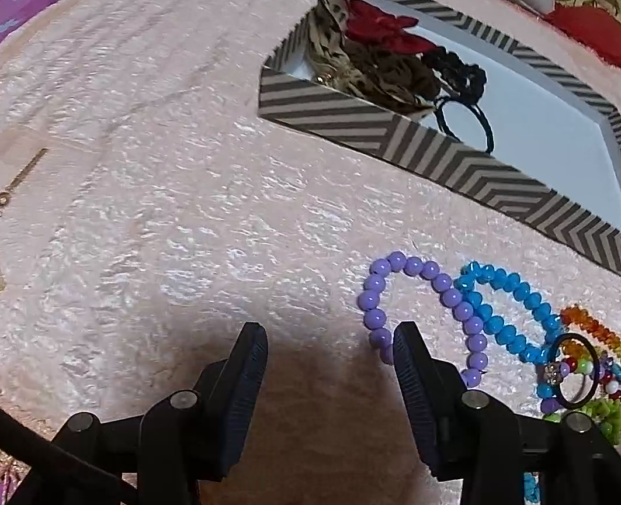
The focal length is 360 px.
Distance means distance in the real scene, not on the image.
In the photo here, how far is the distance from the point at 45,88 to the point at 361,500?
0.326 meters

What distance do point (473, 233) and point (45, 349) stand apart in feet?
0.759

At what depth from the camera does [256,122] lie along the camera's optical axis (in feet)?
0.678

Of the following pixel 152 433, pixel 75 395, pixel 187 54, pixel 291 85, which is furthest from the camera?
pixel 187 54

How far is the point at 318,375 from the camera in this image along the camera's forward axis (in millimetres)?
145

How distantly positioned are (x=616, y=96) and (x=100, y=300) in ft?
2.257

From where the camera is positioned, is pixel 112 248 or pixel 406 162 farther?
pixel 406 162

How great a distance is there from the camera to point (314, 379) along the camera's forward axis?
0.143 metres

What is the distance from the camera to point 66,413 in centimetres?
11.6

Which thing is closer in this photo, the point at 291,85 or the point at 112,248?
the point at 112,248

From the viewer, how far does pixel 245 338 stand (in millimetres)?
113

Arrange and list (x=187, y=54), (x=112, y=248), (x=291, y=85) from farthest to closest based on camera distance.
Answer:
(x=187, y=54) > (x=291, y=85) > (x=112, y=248)

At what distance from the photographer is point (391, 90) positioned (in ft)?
0.608

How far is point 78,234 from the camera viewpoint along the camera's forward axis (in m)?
0.155

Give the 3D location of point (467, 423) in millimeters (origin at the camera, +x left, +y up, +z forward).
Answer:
(-34, -38, 67)

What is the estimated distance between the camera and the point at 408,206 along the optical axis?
0.194m

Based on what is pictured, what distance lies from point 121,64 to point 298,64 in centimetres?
13.7

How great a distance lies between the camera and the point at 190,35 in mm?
247

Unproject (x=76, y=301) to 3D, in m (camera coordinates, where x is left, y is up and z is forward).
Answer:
(0.108, -0.023, 0.140)

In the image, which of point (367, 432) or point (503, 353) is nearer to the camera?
point (367, 432)

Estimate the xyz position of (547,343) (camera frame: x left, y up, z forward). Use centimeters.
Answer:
(-13.3, -5.3, 16.6)

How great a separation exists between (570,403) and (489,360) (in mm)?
59

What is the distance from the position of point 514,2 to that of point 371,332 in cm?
93.0
